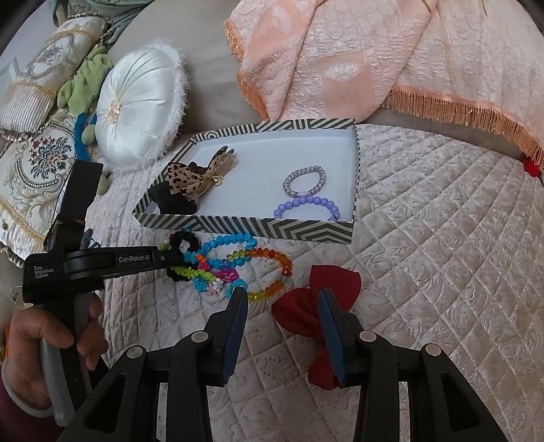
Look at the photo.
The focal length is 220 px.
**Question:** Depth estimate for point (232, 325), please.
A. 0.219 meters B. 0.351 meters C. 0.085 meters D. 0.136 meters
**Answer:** C

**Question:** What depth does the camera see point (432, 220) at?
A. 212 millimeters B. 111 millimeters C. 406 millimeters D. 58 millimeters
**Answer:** A

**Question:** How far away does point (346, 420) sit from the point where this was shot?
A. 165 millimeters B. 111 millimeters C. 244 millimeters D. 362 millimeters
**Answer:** B

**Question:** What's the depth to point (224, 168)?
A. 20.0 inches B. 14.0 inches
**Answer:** B

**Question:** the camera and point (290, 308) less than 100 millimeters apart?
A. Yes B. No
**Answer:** B

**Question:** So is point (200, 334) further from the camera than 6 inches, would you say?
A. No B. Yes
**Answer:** A

